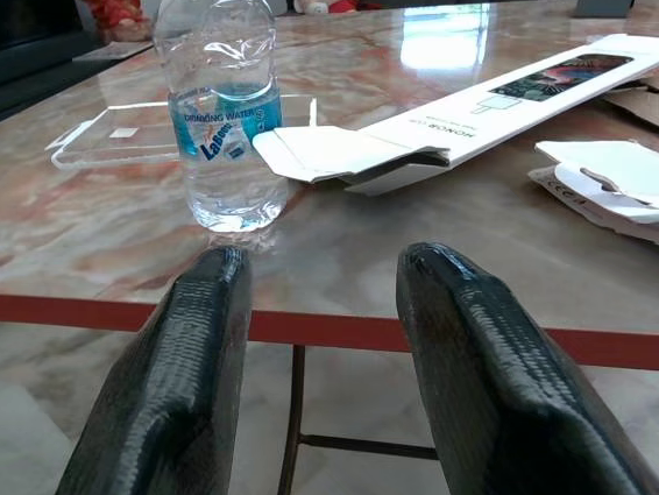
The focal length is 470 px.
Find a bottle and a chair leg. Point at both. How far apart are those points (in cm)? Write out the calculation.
Bottle: pixel (214, 29), depth ≈ 21.3 cm
Chair leg: pixel (295, 366), depth ≈ 78.4 cm
Gap in the image plane ≈ 32.0 cm
Depth gap = 78.4 - 21.3 = 57.1 cm
Straight-line distance = sqrt(gap in the image plane^2 + depth gap^2) = sqrt(32.0^2 + 57.1^2) = 65.5 cm
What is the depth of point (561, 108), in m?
0.274
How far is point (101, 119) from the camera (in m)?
0.475
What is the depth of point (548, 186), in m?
0.256
